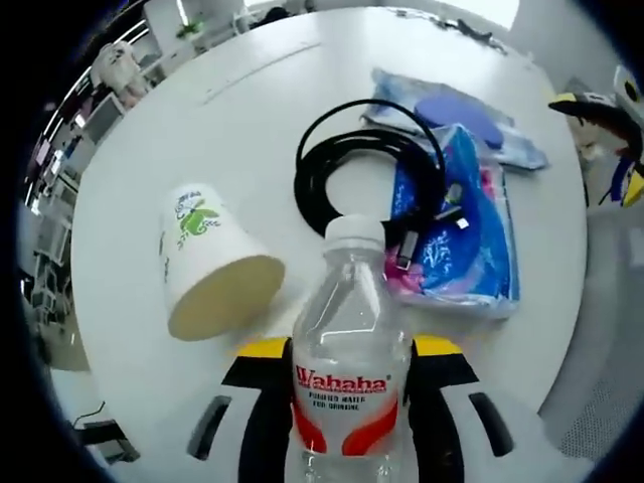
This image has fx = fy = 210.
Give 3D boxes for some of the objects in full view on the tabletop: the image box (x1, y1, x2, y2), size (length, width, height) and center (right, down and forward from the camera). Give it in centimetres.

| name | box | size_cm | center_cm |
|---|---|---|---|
| white paper cup | [159, 184, 285, 340] | [8.5, 6.8, 6.6] | [-7.2, 1.2, 11.6] |

